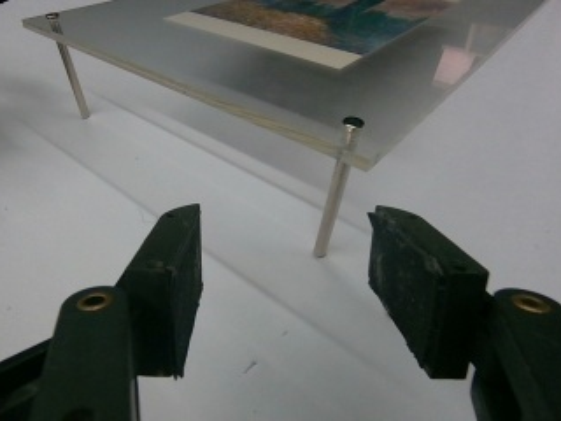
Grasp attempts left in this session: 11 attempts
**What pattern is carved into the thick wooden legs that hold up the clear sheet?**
None; the legs are thin, plain metal.

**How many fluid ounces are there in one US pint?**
There are 16 US fluid ounces in one US pint.

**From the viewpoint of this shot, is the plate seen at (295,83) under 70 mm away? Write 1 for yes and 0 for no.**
0

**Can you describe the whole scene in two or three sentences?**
A dark two-fingered gripper reaches in from the bottom of the view over a pale, nearly empty surface. Beyond it, a clear sheet is held up on thin metal legs. A colourful picture with a light border is on the sheet.

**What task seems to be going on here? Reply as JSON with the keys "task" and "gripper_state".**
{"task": "approaching a raised clear sheet, possibly to grasp one of its metal legs", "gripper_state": "open and empty"}

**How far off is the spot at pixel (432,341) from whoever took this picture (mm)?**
Around 76 mm.

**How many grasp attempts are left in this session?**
11 attempts

